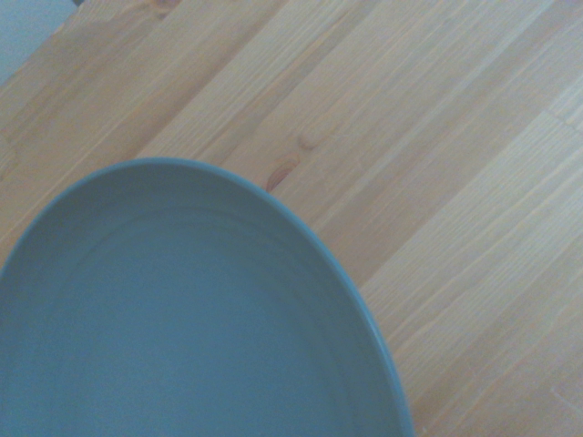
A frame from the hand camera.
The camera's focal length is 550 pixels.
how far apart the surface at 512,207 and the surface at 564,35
About 0.120 metres
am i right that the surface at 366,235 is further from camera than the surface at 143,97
Nope
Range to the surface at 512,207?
About 0.332 metres
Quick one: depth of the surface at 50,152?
About 0.449 metres
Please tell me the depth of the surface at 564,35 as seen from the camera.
About 0.355 metres
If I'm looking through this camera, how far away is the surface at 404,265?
About 0.340 metres
